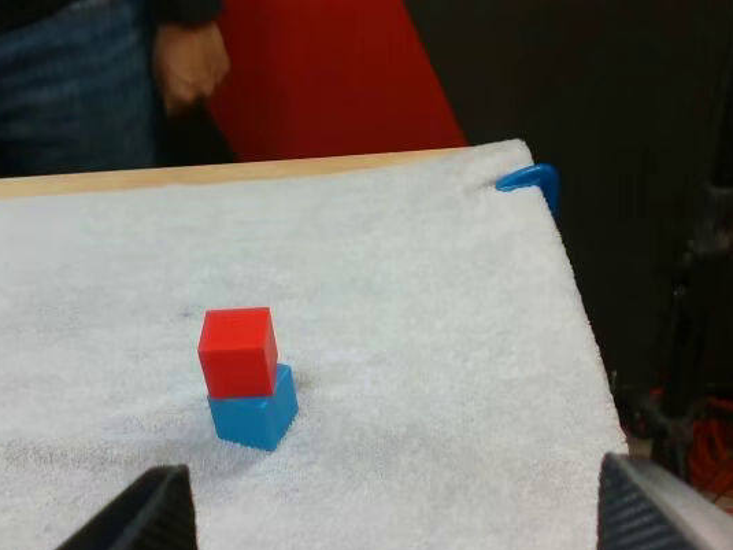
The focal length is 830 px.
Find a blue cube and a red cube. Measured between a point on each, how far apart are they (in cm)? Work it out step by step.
Blue cube: pixel (255, 423), depth ≈ 51.0 cm
Red cube: pixel (237, 340), depth ≈ 48.8 cm
Difference in the image plane ≈ 5.1 cm
Depth difference = 51.0 − 48.8 = 2.2 cm
Distance = √(difference in the image plane² + depth difference²) = √(5.1² + 2.2²) = 5.6 cm
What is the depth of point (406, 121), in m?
1.007
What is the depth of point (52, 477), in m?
0.516
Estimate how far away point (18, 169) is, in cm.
85.9
